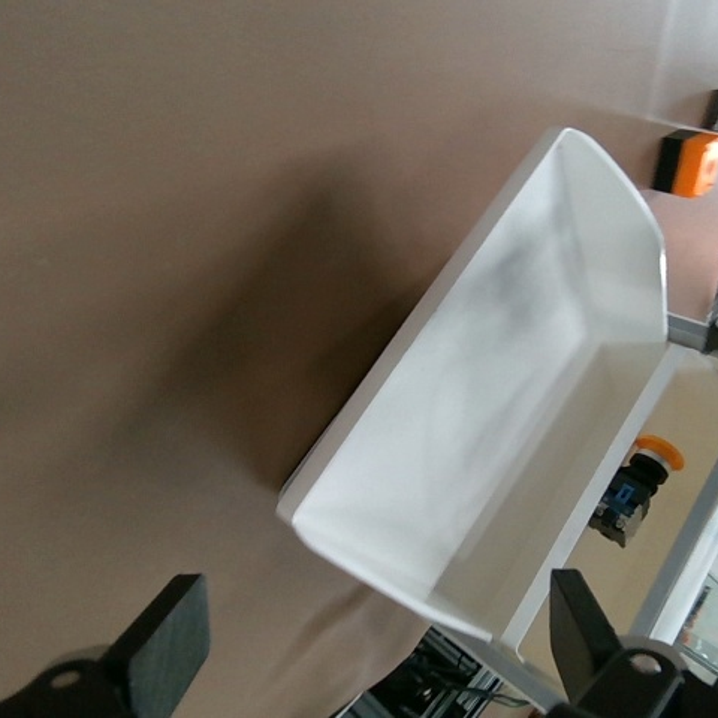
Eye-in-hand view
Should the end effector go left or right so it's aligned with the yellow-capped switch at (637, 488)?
right

